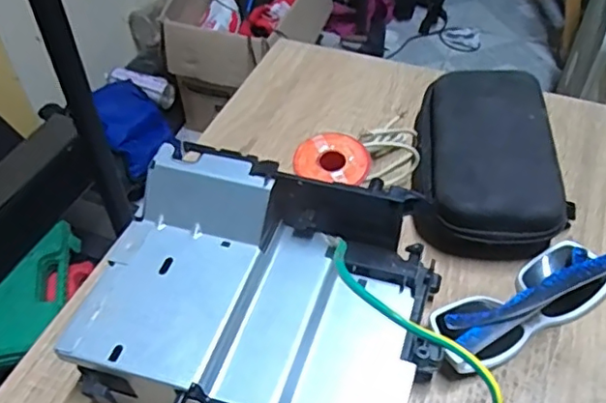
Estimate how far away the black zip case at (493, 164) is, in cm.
46.1
